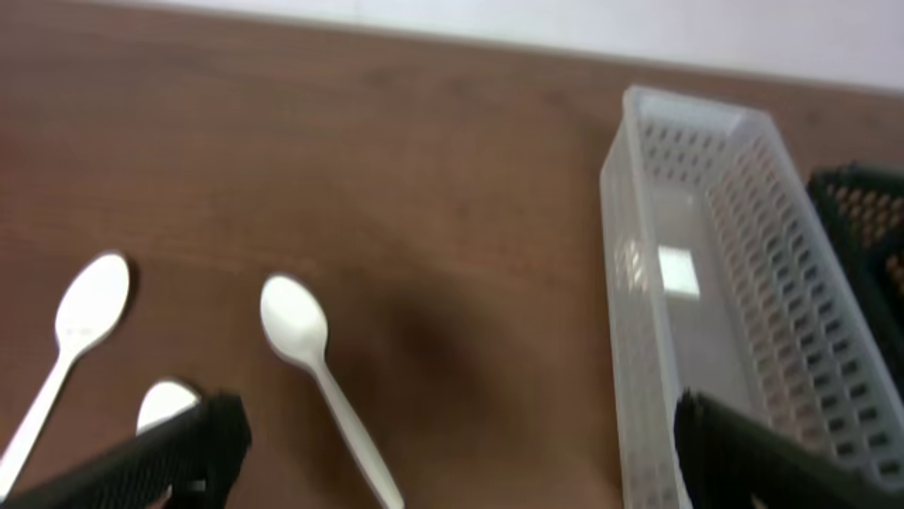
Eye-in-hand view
On which side, left or right, of the fingers is the white spoon @ (x=293, y=317)?

left

How far should I advance the hand so its fingertips are level with the black basket @ (x=855, y=190)? Give it in centimetres. No need to be exact. Digits only.

29

From the camera, how far is the translucent perforated plastic basket @ (x=739, y=325)? Give it in centimetres. No need to be exact. Digits only.

36

Need the left-right offset of the translucent perforated plastic basket @ (x=739, y=325) wrt the fingertips. Give it in centimetres. No need to be exact. Digits only. Count right as positive.

23

Tell me the sideways offset of the black basket @ (x=855, y=190) relative to the end effector. Give it in centimetres. No need to be exact. Digits only. Use signs: + is right.

33

In gripper-forward terms, how far away is the white spoon @ (x=293, y=317) from the tips? Give it in centimetres. No need to be exact. Digits only.

19

